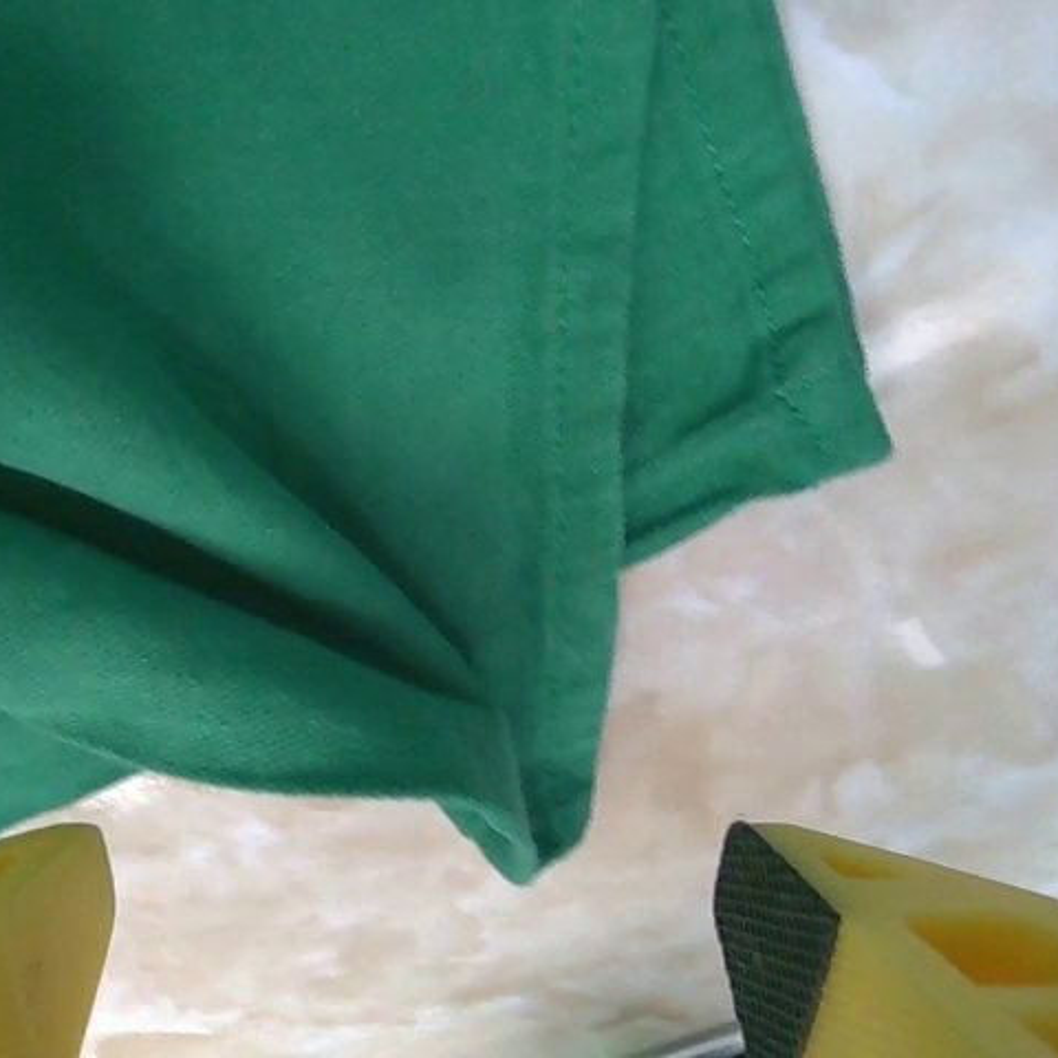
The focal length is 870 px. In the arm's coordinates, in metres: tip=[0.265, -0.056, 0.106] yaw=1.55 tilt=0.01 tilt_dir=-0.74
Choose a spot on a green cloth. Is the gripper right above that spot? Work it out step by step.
Green cloth: pixel (217, 380)
Spot straight below the gripper: (417, 511)
Offset right in the image ≈ -0.038 m
Offset up in the image ≈ 0.027 m
Image right, in the arm's axes = (cos(yaw), sin(yaw)) = (cos(1.55), sin(1.55)) = (0.021, 1.000)
Image up, in the arm's axes = (-sin(yaw), cos(yaw)) = (-1.000, 0.021)
Move = offset right × image right + offset up × image up = -0.038 × (0.021, 1.000) + 0.027 × (-1.000, 0.021) = (-0.028, -0.037) m
Goal = tip + move = (0.265, -0.056) + (-0.028, -0.037) = (0.237, -0.093) m
Distance to move = √((-0.028)² + (-0.037)²) = 0.046 m
Lined up (within 0.02 m)? 0.046 ≥ 0.02, so no
